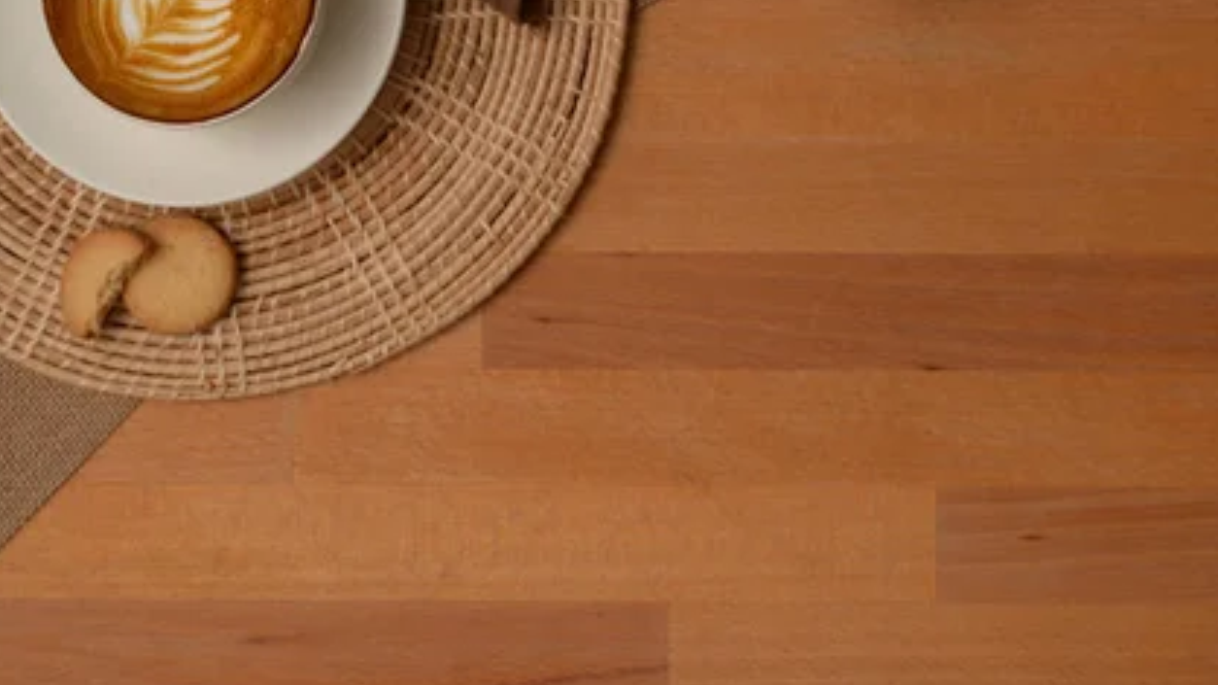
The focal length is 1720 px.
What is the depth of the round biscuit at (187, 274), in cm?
83.3
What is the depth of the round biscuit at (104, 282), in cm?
82.5
